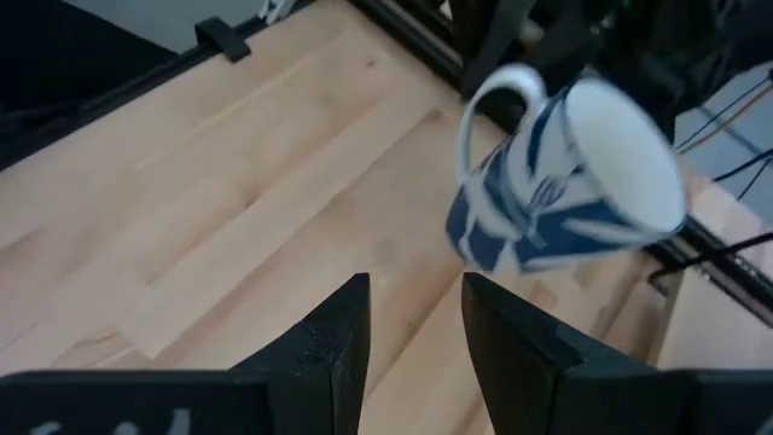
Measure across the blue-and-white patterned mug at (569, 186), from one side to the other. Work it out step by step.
True size ≈ 9.2 cm
Opposite edges: (559, 264), (585, 79)
Size in the image = √((585 - 559)² + (264 - 79)²) = 187 px
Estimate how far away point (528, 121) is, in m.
0.191
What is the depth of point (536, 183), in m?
0.181
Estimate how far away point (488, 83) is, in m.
0.194
